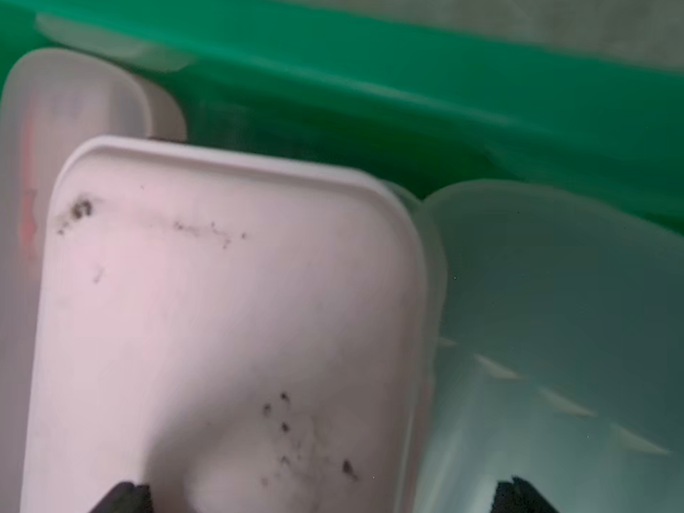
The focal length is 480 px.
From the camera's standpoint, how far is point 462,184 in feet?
0.387

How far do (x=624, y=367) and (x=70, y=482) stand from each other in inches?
4.75

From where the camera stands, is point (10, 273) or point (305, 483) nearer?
point (305, 483)

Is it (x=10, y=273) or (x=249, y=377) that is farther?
(x=10, y=273)

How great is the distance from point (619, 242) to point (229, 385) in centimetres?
8.4

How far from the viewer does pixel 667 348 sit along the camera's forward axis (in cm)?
10.2

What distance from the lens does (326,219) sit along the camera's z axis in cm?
8.3

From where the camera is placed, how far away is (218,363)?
9.1 cm

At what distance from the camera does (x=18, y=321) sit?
0.164 m

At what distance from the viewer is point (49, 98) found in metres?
0.155

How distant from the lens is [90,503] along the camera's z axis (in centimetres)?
10.2

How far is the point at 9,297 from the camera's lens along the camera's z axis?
16.5 cm

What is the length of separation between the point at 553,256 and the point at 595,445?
37 mm

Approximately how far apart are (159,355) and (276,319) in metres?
0.027

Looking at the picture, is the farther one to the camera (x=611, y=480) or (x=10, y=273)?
(x=10, y=273)

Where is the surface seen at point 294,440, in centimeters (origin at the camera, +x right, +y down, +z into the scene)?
(-0.9, 3.1, 8.6)

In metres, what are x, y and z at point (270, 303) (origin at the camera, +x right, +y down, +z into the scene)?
(-0.013, 0.008, 0.087)

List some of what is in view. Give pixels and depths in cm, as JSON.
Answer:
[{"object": "pink pencil case", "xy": [224, 331], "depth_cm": 9.0}]
